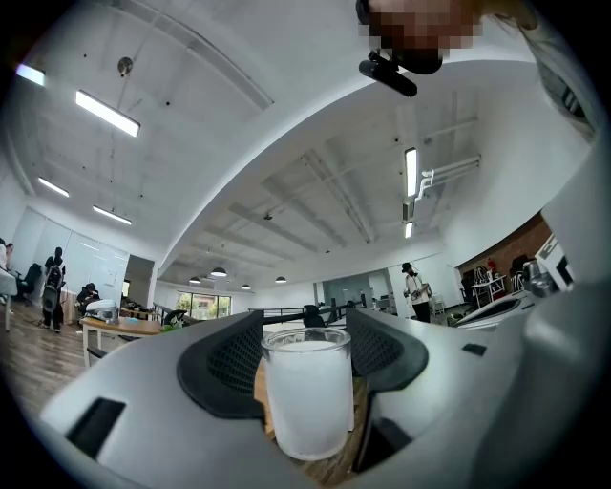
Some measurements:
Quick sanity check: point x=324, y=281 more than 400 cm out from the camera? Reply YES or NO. YES.
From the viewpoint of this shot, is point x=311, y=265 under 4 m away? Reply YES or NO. NO.
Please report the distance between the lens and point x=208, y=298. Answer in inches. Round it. I'd estimate 258 in.
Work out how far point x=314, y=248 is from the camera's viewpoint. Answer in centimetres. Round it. Maybe 702 cm.
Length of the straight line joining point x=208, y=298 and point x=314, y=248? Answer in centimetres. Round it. Around 619 cm, point to point.
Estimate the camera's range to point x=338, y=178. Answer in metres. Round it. That's 2.80 m.
